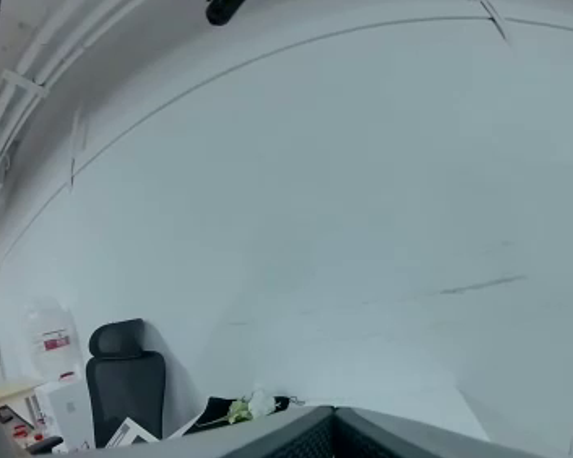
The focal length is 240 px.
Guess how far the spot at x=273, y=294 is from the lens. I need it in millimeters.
809 mm
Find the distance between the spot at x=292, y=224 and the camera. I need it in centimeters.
83 cm
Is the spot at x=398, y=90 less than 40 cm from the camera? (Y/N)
N
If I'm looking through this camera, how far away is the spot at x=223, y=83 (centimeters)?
108 cm
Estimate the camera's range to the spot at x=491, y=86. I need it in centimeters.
67 cm
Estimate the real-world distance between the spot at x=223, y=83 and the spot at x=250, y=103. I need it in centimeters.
22 cm
